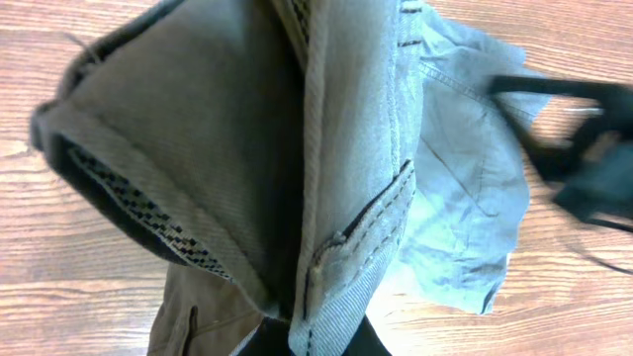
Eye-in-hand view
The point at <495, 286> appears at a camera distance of 37.7 cm.
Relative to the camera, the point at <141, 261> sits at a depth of 29.5 cm.
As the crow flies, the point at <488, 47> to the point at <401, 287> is 27.4 cm.
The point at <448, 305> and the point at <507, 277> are 8.5 cm apart.
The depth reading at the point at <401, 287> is 35.6 cm.
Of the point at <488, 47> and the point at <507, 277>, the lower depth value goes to the point at <488, 47>.
